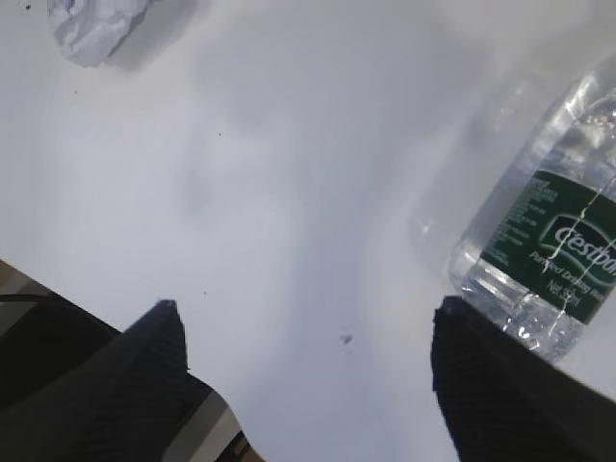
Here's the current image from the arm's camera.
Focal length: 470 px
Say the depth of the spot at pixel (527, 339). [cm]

approximately 23.5 cm

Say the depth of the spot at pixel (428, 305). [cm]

approximately 28.5 cm

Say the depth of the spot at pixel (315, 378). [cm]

approximately 29.6 cm

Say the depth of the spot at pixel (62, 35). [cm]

approximately 24.2 cm

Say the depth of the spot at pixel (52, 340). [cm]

approximately 56.3 cm

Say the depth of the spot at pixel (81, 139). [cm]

approximately 29.0 cm

